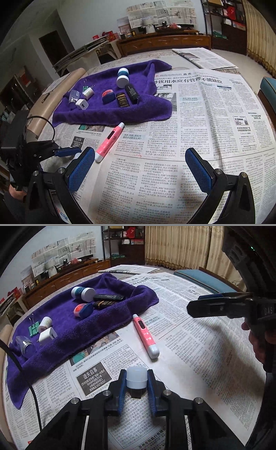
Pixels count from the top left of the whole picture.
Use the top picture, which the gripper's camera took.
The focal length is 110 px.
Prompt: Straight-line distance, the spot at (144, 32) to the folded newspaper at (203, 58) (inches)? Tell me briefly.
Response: About 73.1 inches.

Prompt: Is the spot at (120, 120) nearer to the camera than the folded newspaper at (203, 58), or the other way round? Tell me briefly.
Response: The spot at (120, 120), it seems.

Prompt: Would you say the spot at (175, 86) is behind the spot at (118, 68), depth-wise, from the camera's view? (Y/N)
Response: N.

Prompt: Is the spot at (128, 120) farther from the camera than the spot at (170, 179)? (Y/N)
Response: Y.

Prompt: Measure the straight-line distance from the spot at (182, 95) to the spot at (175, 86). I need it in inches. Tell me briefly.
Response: Approximately 1.6 inches.

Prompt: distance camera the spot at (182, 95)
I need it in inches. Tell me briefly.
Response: About 8.8 inches.

